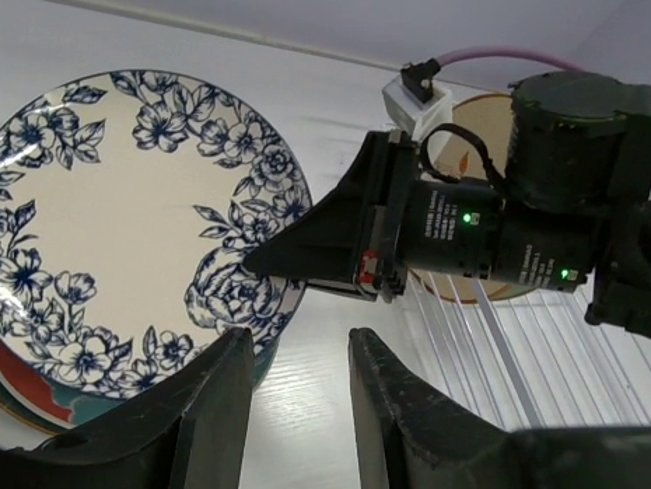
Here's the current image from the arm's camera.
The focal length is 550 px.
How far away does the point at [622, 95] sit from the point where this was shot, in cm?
It's about 26.7 cm away.
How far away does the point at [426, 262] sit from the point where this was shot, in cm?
It's about 33.6 cm away.
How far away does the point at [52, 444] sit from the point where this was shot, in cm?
It's about 6.9 cm away.
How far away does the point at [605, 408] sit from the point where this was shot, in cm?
It's about 61.4 cm away.
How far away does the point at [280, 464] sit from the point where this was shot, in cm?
It's about 40.3 cm away.
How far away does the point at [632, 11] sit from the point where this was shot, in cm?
It's about 86.7 cm away.
